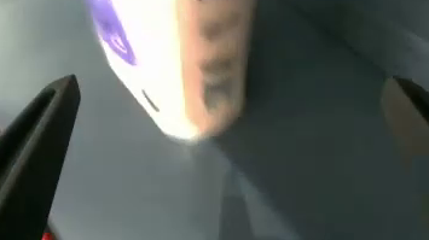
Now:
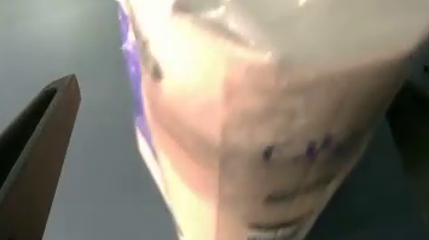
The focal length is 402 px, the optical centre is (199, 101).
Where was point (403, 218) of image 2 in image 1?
[306, 74]
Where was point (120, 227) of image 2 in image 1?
[114, 134]
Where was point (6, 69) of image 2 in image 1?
out of view
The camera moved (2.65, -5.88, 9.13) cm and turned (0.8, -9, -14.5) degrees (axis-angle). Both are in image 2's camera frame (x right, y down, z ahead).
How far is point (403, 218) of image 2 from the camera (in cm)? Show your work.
In image 1: (306, 74)
Lens distortion: small
Without the rotation = (306, 74) rotated by (-0.8, 9, 14.5) degrees = (379, 116)
Disparity in y = 116 − 218 = -102 px
Pixels from centre = 116 − 101 = 15 px
Depth = (focal length × move down − pixels from centre × move ahead) ÷ disparity = (402 × (-5.88) − 15 × 9.13) ÷ (-102) = (-2363.76 − 136.95) ÷ (-102) = -2500.71 ÷ (-102) = 24.5 cm
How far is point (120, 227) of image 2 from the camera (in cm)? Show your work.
In image 1: (114, 134)
Lens distortion: small
Without the rotation = (114, 134) rotated by (-0.8, 9, 14.5) degrees = (172, 125)
Disparity in y = 125 − 227 = -102 px
Pixels from centre = 125 − 101 = 24 px
Depth = (focal length × move down − pixels from centre × move ahead) ÷ disparity = (402 × (-5.88) − 24 × 9.13) ÷ (-102) = (-2363.76 − 219.12) ÷ (-102) = -2582.88 ÷ (-102) = 25.3 cm
